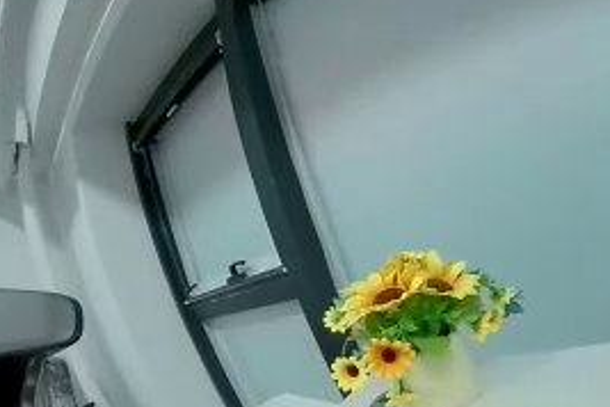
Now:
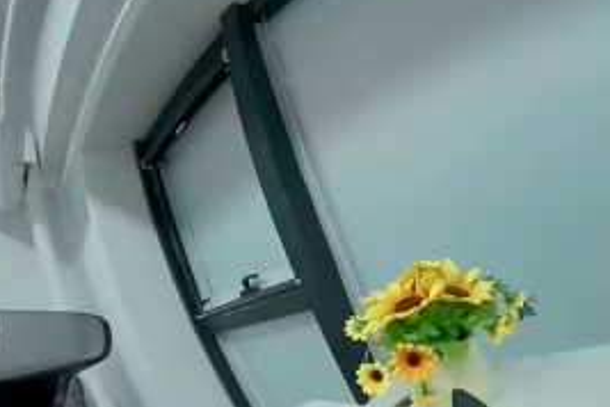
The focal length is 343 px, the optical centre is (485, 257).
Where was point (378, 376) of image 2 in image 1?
[353, 371]
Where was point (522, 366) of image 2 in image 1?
[508, 365]
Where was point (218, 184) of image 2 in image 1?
[208, 167]
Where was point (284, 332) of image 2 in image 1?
[270, 321]
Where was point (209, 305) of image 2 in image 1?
[196, 291]
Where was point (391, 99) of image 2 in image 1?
[385, 86]
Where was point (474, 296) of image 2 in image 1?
[457, 290]
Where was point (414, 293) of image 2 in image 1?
[395, 285]
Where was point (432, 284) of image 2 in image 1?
[414, 276]
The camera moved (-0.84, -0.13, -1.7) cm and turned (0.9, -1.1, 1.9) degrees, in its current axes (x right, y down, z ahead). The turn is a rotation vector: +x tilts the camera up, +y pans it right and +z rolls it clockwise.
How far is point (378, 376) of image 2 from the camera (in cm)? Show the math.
In image 1: (353, 371)
Lens distortion: too large to triangulate
Depth by eye ≈ 32.8 cm
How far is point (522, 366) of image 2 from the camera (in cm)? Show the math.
In image 1: (508, 365)
Lens distortion: small
Corrected for the turn = (508, 365) rotated by (-0.9, 1.1, -1.9) degrees = (518, 370)
Shift in x = 518 − 522 = -4 px, too small to triangulate
Depth by eye ≈ 44.0 cm
